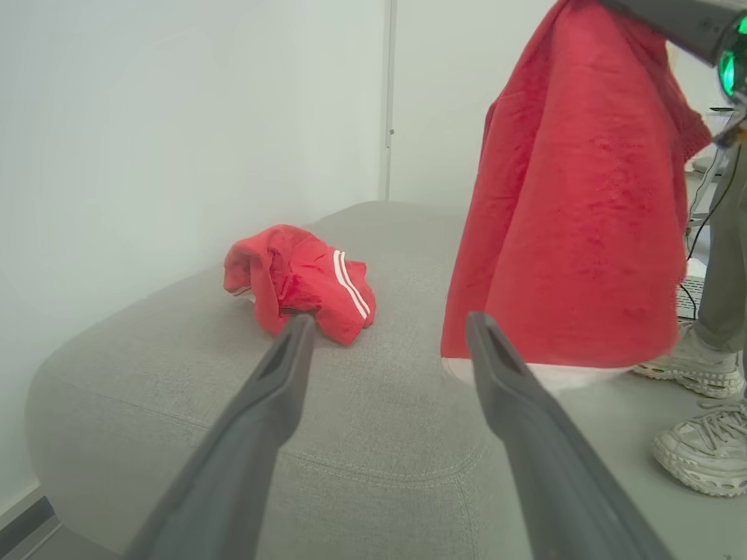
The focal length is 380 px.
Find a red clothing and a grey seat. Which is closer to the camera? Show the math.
Red clothing: at (300, 277), depth ≈ 41.6 cm
Grey seat: at (394, 483), depth ≈ 30.7 cm
Comparison: 30.7 < 41.6
Closer to the camera: grey seat
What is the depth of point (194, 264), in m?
0.803
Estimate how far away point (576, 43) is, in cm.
19.9
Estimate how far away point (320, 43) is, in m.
1.073
